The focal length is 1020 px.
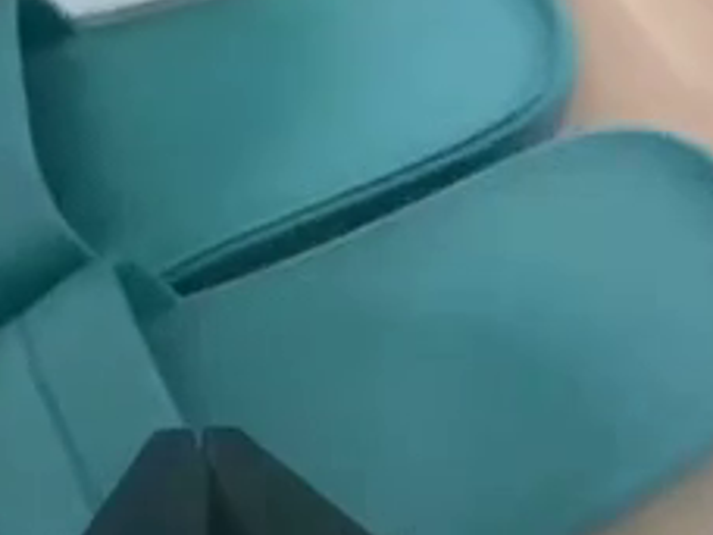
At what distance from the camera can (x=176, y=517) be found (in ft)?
0.26

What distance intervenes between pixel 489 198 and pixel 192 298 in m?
0.07

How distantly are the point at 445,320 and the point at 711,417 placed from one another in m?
0.06

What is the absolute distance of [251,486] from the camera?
88mm

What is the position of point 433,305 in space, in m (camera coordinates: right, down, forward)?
(0.016, 0.009, 0.246)

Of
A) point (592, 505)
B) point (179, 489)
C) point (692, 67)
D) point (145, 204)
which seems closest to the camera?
point (179, 489)

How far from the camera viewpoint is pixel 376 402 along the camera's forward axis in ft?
0.77

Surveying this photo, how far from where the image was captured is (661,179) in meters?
0.26

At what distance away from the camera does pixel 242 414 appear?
231 mm

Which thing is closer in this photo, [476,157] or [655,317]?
[655,317]

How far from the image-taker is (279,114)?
27.7 cm

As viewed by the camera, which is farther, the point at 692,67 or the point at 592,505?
the point at 692,67

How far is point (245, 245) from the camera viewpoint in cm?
25.6

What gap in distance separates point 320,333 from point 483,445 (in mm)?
44

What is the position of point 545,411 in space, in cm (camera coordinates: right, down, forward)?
(3.9, 3.1, 23.3)

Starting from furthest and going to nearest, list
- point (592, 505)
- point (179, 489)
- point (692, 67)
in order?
point (692, 67)
point (592, 505)
point (179, 489)

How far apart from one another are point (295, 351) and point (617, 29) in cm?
32.0

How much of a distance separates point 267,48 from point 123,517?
0.23 m

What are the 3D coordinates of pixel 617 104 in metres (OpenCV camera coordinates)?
(0.110, -0.071, 0.482)

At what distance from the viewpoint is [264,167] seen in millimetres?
268

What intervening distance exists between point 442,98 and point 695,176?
0.203 feet

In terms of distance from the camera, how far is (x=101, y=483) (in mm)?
197

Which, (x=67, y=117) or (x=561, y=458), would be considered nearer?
(x=561, y=458)
